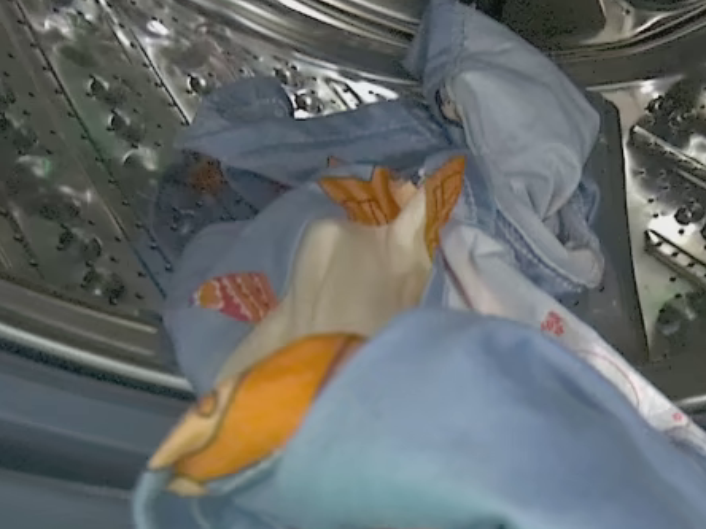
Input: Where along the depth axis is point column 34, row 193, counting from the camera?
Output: That's 34.0 cm.
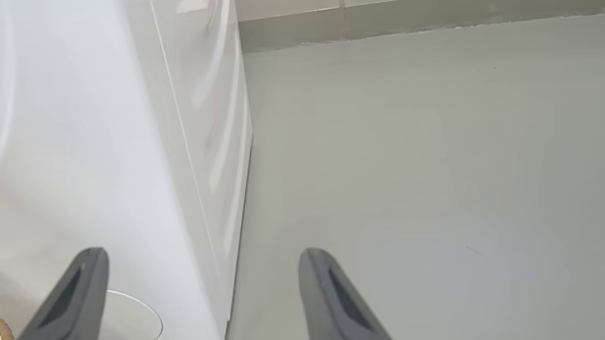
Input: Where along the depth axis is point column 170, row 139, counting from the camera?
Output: That's 33.2 cm.
